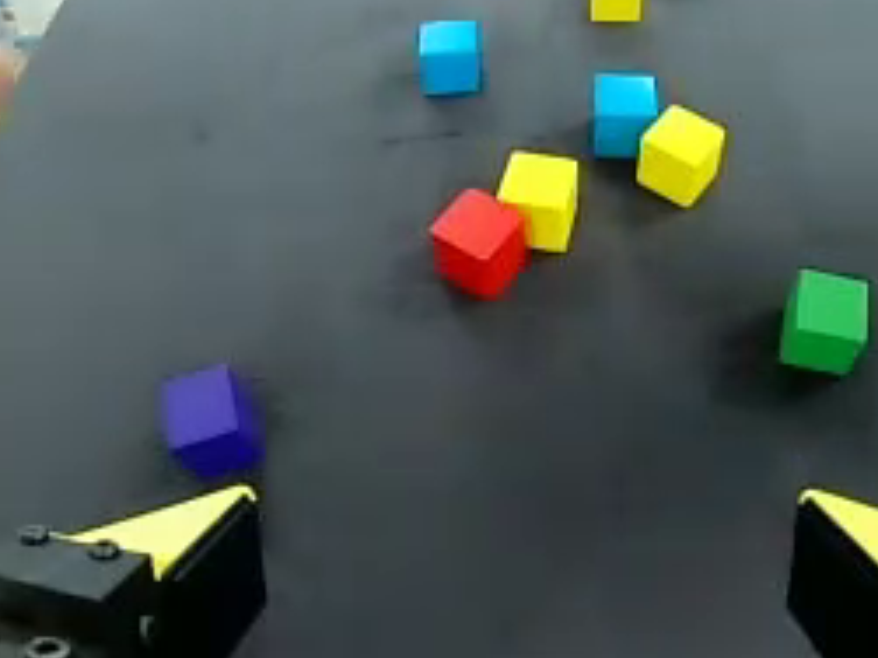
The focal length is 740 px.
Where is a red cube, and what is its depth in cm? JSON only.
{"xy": [477, 236], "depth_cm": 30.6}
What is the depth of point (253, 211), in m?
0.358
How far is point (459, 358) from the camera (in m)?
0.302
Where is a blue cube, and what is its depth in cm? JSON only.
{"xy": [624, 96], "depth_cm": 35.6}
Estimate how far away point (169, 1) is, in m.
0.498
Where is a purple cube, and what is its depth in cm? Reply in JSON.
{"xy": [215, 435], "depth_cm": 25.1}
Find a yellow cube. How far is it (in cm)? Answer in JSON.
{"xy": [680, 155], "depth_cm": 32.9}
